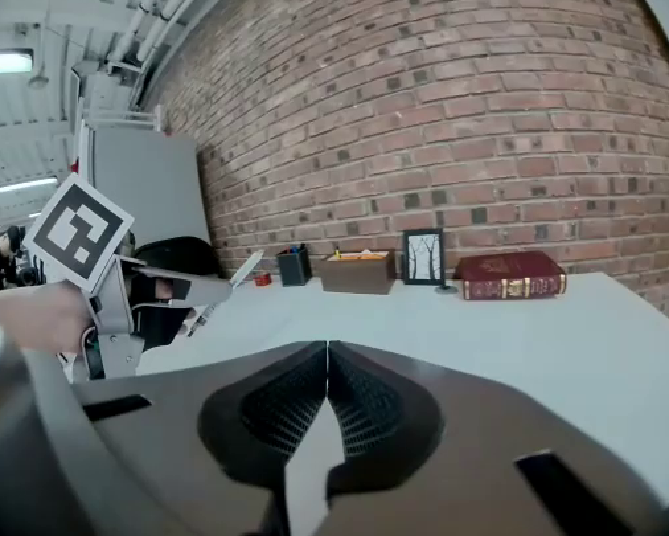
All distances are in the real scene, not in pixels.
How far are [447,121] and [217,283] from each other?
0.634m

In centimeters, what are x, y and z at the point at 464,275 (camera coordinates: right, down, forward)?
(29.7, 2.4, 41.6)

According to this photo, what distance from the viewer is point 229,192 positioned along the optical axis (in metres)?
0.865

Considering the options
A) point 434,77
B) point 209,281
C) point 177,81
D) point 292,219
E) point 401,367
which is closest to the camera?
point 401,367

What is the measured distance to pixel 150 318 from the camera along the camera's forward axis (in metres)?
0.145

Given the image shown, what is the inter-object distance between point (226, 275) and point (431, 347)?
1103mm

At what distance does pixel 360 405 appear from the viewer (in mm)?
84

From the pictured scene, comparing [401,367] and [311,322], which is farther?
[311,322]

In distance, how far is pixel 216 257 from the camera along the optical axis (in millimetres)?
909

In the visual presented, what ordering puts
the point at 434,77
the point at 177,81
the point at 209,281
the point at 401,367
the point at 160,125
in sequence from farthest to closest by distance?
the point at 160,125
the point at 177,81
the point at 434,77
the point at 209,281
the point at 401,367

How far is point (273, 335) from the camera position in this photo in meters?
0.424

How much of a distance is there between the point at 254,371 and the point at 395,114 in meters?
0.653

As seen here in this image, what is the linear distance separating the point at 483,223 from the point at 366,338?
433mm

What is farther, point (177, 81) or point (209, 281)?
point (177, 81)

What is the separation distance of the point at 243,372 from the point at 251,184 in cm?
88.1

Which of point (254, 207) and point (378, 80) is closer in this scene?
point (378, 80)

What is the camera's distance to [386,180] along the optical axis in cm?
54.6

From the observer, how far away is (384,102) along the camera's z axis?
1.519ft

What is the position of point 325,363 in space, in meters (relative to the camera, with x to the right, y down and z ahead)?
(-0.005, 0.054, 0.109)

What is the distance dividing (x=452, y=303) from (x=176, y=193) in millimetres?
1141

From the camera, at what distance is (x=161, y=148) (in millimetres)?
644

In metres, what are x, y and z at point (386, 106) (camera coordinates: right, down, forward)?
(0.158, -0.467, 0.465)

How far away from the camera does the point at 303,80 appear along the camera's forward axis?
53.0 cm
